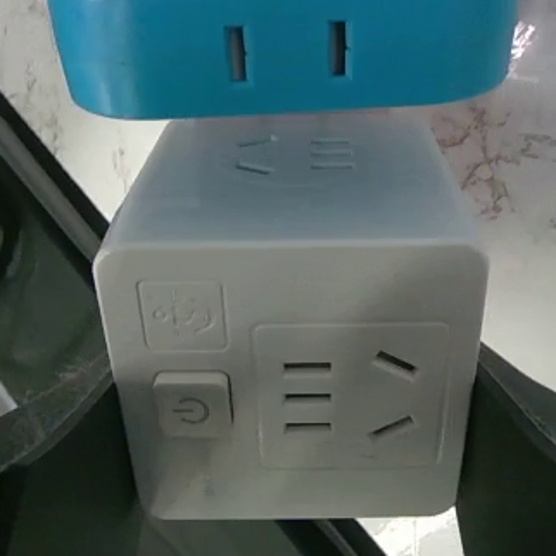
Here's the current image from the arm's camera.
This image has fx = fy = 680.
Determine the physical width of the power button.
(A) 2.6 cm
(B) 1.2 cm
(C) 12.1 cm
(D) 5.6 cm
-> B
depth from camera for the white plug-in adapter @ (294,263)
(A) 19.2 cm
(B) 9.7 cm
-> B
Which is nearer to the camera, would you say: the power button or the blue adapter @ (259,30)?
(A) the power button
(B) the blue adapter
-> B
